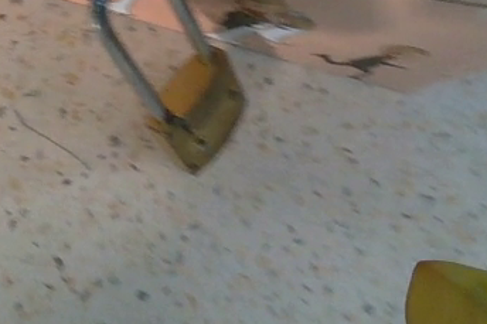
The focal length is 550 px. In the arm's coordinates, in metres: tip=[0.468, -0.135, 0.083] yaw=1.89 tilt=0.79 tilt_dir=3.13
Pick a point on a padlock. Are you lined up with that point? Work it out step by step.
Padlock: pixel (198, 109)
Going straight down, the gripper lands at: (102, 269)
Error right in the picture ≈ 0.020 m
Error up in the picture ≈ 0.043 m
Picture right, in the arm's axes = (cos(yaw), sin(yaw)) = (cos(1.89), sin(1.89)) = (-0.314, 0.949)
Picture up, in the arm's axes = (-sin(yaw), cos(yaw)) = (-0.949, -0.314)
Move = error right × picture right + error up × picture up = 0.020 × (-0.314, 0.949) + 0.043 × (-0.949, -0.314) = (-0.047, 0.005) m
Goal = tip + move = (0.468, -0.135) + (-0.047, 0.005) = (0.421, -0.130) m
Distance to move = √((-0.047)² + 0.005²) = 0.047 m
Lined up (within 0.02 m)? 0.047 ≥ 0.02, so no
